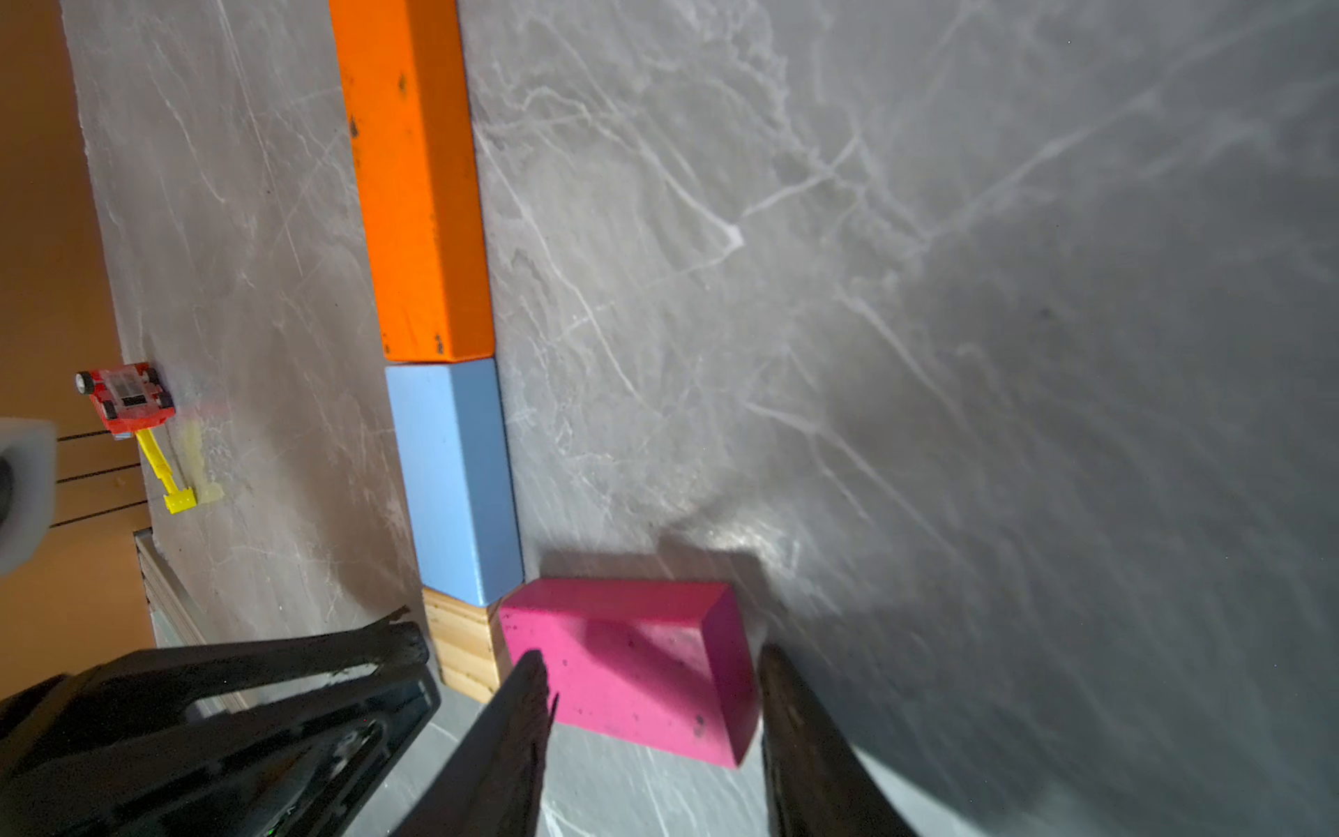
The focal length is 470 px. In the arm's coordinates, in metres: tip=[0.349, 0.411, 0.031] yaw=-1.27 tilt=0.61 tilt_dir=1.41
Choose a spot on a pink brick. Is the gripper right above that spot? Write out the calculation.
Pink brick: pixel (637, 667)
Where the gripper would land: (658, 676)
Offset right in the image: about -0.004 m
Offset up in the image: about 0.000 m
Image right, in the arm's axes = (cos(yaw), sin(yaw)) = (cos(-1.27), sin(-1.27)) = (0.296, -0.955)
Image up, in the arm's axes = (-sin(yaw), cos(yaw)) = (0.955, 0.296)
Move = offset right * image right + offset up * image up = -0.004 * (0.296, -0.955) + 0.000 * (0.955, 0.296) = (-0.001, 0.004) m
Goal = tip + move = (0.349, 0.411) + (-0.001, 0.004) = (0.348, 0.415) m
Distance to move = sqrt((-0.001)^2 + 0.004^2) = 0.004 m
Lined up (within 0.02 m)? 0.004 < 0.02, so yes
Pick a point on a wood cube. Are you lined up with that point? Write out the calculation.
Wood cube: pixel (464, 646)
Where the gripper would land: (658, 676)
Offset right in the image: about -0.063 m
Offset up in the image: about -0.019 m, after correcting for the viewing angle (in raw pixels, the point is above the landing spot)
Image right, in the arm's axes = (cos(yaw), sin(yaw)) = (cos(-1.27), sin(-1.27)) = (0.296, -0.955)
Image up, in the arm's axes = (-sin(yaw), cos(yaw)) = (0.955, 0.296)
Move = offset right * image right + offset up * image up = -0.063 * (0.296, -0.955) + (-0.019) * (0.955, 0.296) = (-0.037, 0.055) m
Goal = tip + move = (0.349, 0.411) + (-0.037, 0.055) = (0.312, 0.466) m
Distance to move = sqrt((-0.037)^2 + 0.055^2) = 0.066 m
Lined up (within 0.02 m)? 0.066 >= 0.02, so no
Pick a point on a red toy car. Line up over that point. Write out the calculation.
Red toy car: pixel (126, 395)
Where the gripper would land: (658, 676)
Offset right in the image: about -0.367 m
Offset up in the image: about 0.018 m
Image right, in the arm's axes = (cos(yaw), sin(yaw)) = (cos(-1.27), sin(-1.27)) = (0.296, -0.955)
Image up, in the arm's axes = (-sin(yaw), cos(yaw)) = (0.955, 0.296)
Move = offset right * image right + offset up * image up = -0.367 * (0.296, -0.955) + 0.018 * (0.955, 0.296) = (-0.091, 0.356) m
Goal = tip + move = (0.349, 0.411) + (-0.091, 0.356) = (0.258, 0.767) m
Distance to move = sqrt((-0.091)^2 + 0.356^2) = 0.367 m
Lined up already (within 0.02 m)? 0.367 >= 0.02, so no
